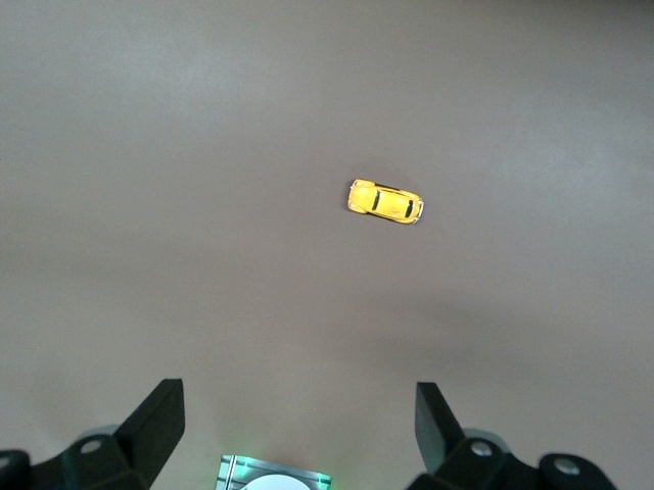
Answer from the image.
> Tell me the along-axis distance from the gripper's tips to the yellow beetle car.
Around 41.0 centimetres to go.
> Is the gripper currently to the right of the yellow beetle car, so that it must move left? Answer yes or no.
no
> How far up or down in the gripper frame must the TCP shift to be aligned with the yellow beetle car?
Go 7.2 centimetres up.
